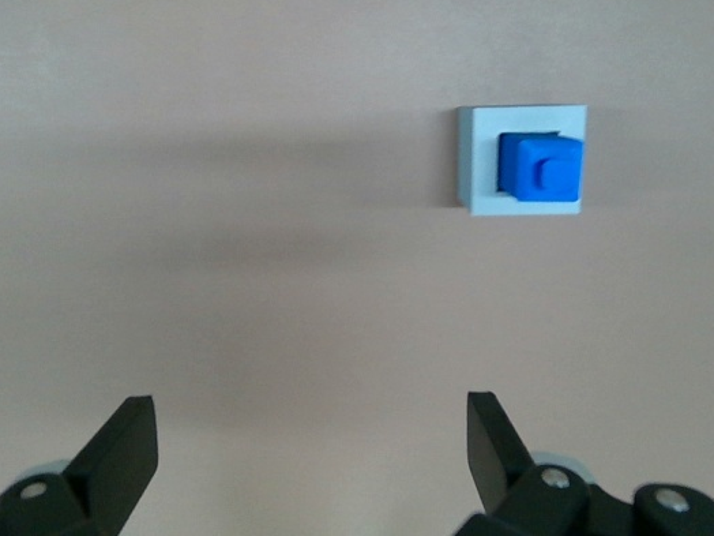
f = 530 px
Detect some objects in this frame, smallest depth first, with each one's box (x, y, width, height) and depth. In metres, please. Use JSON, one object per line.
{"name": "blue plastic block", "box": [458, 105, 129, 110], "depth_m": 0.377}
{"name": "blue plastic block", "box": [499, 134, 84, 68], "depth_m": 0.380}

